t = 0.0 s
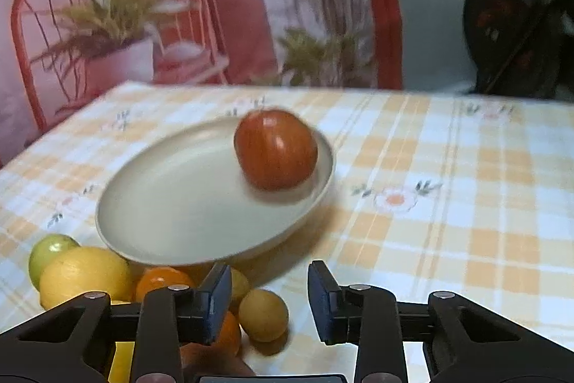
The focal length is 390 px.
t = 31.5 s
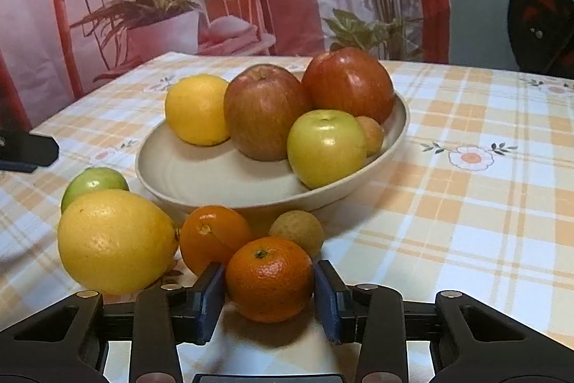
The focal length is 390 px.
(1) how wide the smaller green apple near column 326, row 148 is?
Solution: 0.046 meters.
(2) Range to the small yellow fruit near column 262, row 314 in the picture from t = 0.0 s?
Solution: 0.187 meters.
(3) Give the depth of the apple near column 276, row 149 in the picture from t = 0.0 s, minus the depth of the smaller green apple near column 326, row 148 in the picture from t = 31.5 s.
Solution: 0.073 meters.
